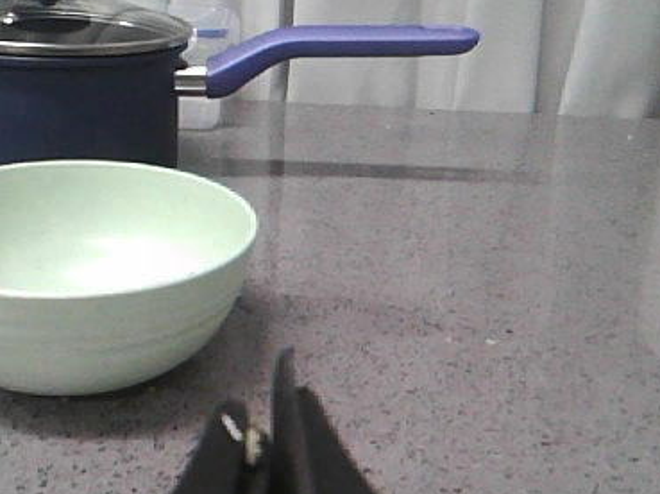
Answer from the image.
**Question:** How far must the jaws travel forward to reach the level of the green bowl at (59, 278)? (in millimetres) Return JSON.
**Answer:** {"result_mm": 243}

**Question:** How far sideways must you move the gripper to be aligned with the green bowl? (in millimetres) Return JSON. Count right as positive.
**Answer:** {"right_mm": -83}

